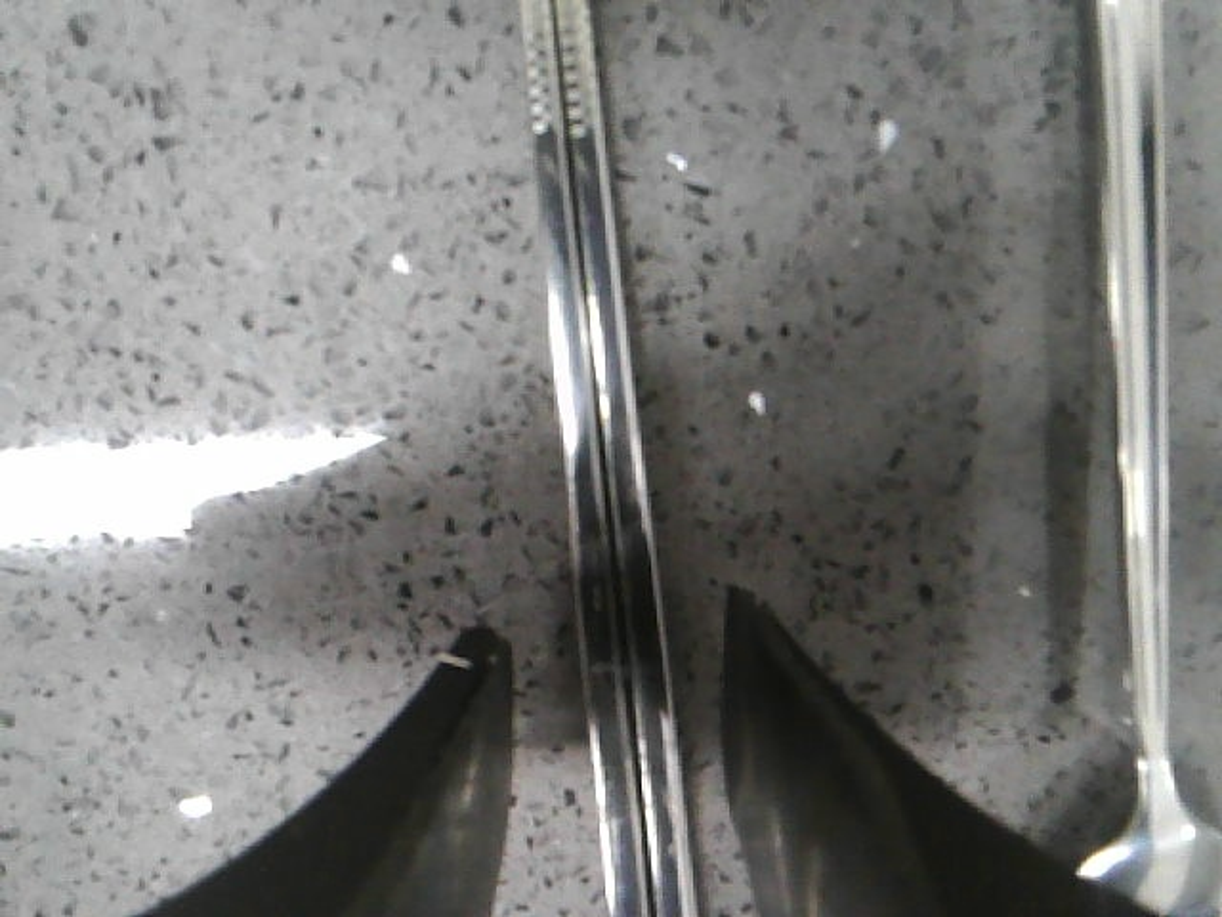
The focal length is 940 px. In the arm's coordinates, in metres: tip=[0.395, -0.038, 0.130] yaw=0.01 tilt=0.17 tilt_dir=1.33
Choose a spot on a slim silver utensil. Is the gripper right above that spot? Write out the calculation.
Slim silver utensil: pixel (1165, 860)
Going straight down, the gripper lands at: (623, 644)
Gap right in the picture ~ 0.082 m
Gap up in the picture ~ -0.040 m
Picture right, in the arm's axes = (cos(yaw), sin(yaw)) = (cos(0.01), sin(0.01)) = (1.000, 0.010)
Picture up, in the arm's axes = (-sin(yaw), cos(yaw)) = (-0.010, 1.000)
Move = gap right * picture right + gap up * picture up = 0.082 * (1.000, 0.010) + (-0.040) * (-0.010, 1.000) = (0.082, -0.039) m
Target = tip + move = (0.395, -0.038) + (0.082, -0.039) = (0.477, -0.077) m
Length of the move = sqrt(0.082**2 + (-0.039)**2) = 0.091 m
Lined up (within 0.02 m)? 0.091 >= 0.02, so no
